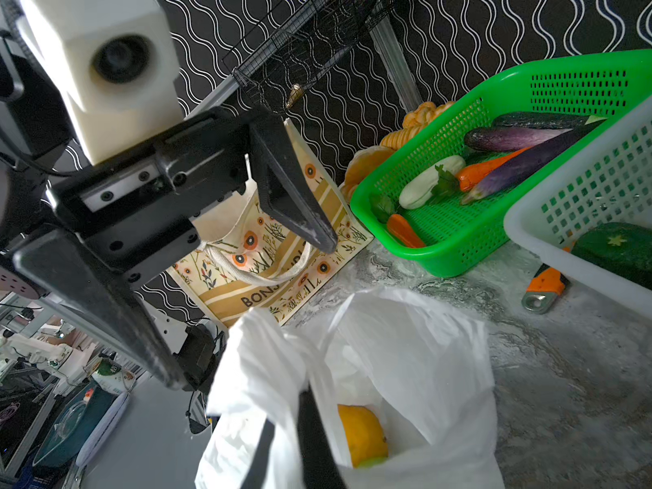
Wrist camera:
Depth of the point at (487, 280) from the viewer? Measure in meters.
approximately 0.401 meters

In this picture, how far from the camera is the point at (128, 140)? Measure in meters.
approximately 0.124 meters

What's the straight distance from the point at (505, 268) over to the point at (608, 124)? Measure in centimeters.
approximately 17.7 centimeters

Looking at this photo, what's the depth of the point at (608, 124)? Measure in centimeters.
approximately 33.2 centimeters

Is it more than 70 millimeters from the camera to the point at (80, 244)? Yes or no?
yes

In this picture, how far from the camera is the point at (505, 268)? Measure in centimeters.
approximately 39.9 centimeters

